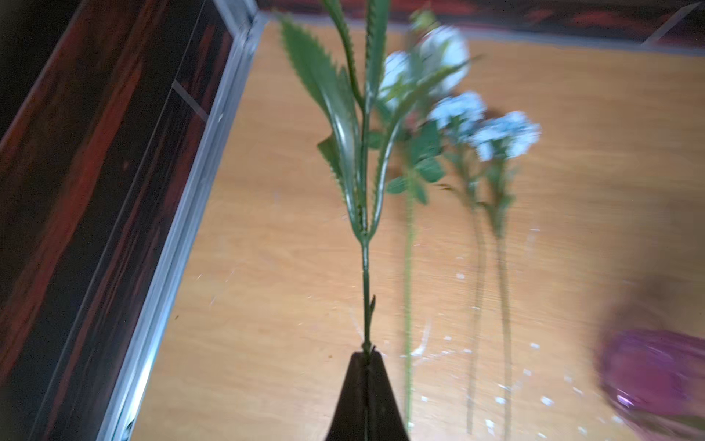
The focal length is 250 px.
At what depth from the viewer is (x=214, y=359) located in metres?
0.30

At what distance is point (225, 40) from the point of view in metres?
0.44

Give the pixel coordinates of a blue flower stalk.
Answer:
(366, 274)

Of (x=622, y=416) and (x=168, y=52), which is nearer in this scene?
(x=622, y=416)

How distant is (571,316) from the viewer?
28.9cm

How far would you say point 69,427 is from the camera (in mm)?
301

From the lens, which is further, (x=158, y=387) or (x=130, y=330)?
(x=130, y=330)

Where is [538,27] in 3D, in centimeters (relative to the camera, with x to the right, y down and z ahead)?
(27.2, -28.4, 38.0)

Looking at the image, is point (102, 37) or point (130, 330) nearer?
point (102, 37)

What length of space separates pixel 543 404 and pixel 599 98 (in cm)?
39.2

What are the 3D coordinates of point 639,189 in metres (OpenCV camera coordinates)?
(0.362, -0.042, 0.320)

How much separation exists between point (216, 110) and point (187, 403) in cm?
39.1

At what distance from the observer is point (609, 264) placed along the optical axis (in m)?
0.30

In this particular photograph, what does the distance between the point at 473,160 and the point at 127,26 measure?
46.9 cm

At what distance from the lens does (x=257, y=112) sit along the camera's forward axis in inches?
15.12

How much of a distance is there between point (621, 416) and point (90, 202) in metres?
0.63

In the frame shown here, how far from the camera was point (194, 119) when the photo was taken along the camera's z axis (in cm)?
40.1

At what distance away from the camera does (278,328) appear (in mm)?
304
